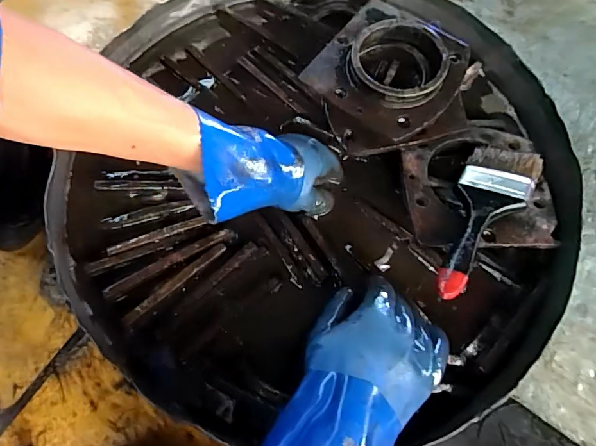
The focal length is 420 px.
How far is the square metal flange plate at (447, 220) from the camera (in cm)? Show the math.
Endpoints: (410, 219), (555, 219)
Physical span ≈ 16.0 cm
Apparent span = 555 - 410 = 145 px
Distance from the camera = focal length × physical span / apparent span = 420 × 16.0 / 145 = 46.3 cm
